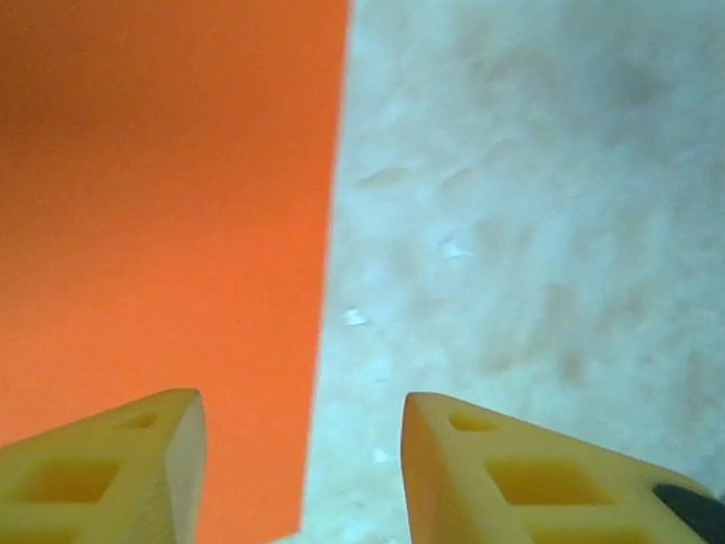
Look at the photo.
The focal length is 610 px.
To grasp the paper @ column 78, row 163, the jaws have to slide left.
